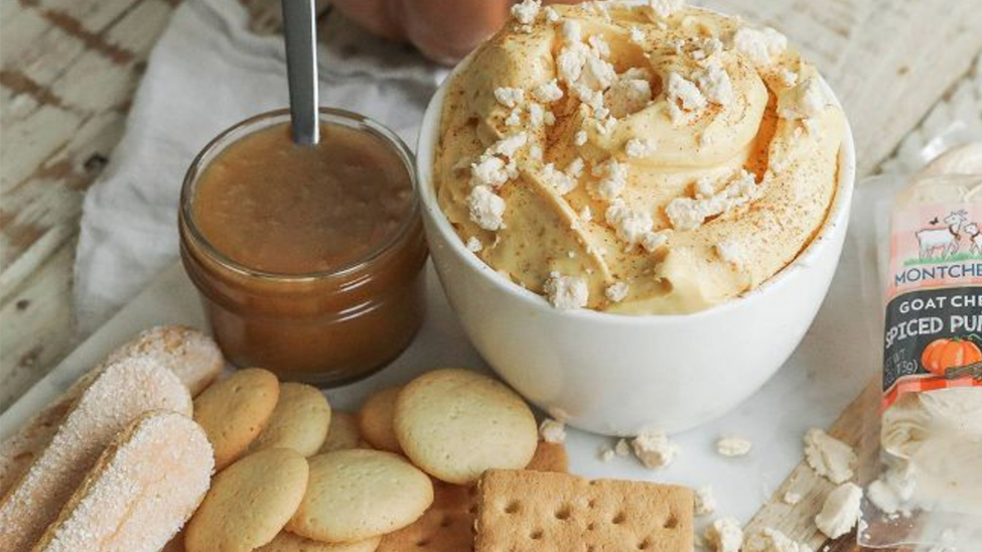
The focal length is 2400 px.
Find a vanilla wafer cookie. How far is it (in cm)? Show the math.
Location: (236, 412)
Edges: (214, 466), (264, 370)
Span in the image = √((264 - 214)² + (466 - 370)²) = 108 px
Real span ≈ 3.2 cm
Depth = focal length × real span / span in the image = 2400 × 3.2 / 108 = 71.1 cm
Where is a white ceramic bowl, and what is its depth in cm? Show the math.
Location: (629, 348)
Edges: (455, 311), (800, 340)
Span in the image = √((800 - 455)² + (340 - 311)²) = 346 px
Real span ≈ 9.9 cm
Depth = focal length × real span / span in the image = 2400 × 9.9 / 346 = 68.7 cm
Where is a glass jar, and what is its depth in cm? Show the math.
Location: (318, 298)
Edges: (182, 191), (407, 345)
Span in the image = √((407 - 182)² + (345 - 191)²) = 273 px
Real span ≈ 8.2 cm
Depth = focal length × real span / span in the image = 2400 × 8.2 / 273 = 72.1 cm
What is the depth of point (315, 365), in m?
0.738
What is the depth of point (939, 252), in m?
0.729
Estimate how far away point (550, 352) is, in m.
0.684
